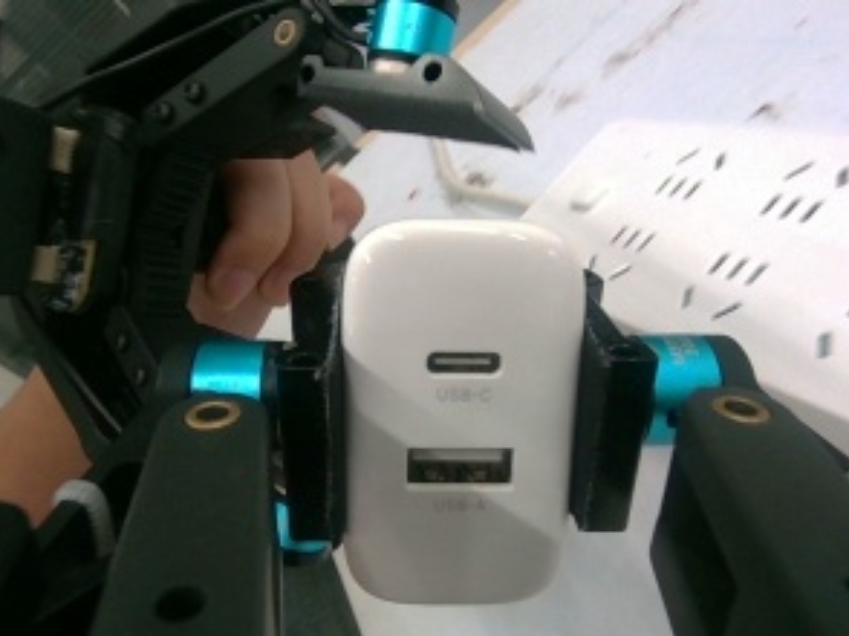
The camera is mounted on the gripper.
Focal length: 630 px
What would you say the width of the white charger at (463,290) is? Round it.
The real width of the white charger at (463,290) is roughly 3 cm.
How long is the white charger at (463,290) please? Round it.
Based on the photo, the length of the white charger at (463,290) is estimated at 6 cm.
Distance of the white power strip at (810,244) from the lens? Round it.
The white power strip at (810,244) sits 18 cm from the camera.
